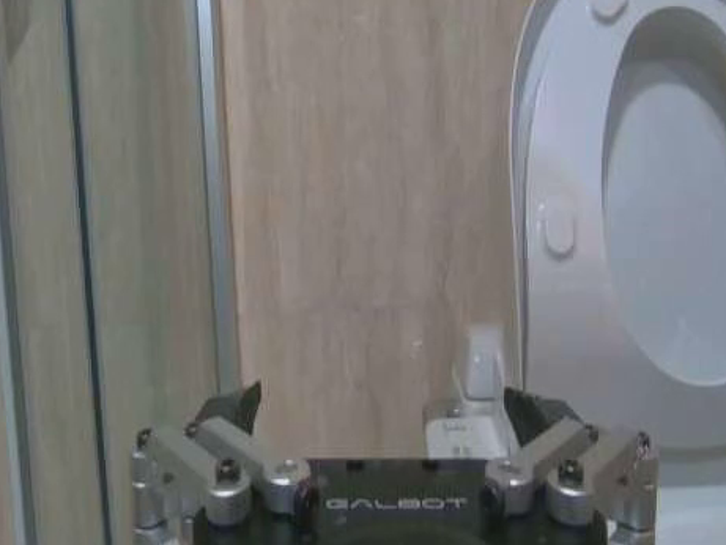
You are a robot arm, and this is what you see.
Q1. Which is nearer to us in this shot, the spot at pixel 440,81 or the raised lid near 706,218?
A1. The raised lid near 706,218 is nearer the lens.

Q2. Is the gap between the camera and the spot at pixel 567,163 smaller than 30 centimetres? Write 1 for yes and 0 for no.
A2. 0

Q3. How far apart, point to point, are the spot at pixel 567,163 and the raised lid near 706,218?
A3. Roughly 18.5 centimetres in a straight line.

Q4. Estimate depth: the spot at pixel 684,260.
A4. Estimated at 57.6 centimetres.

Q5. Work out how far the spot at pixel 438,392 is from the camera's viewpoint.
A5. The depth is 84.0 centimetres.

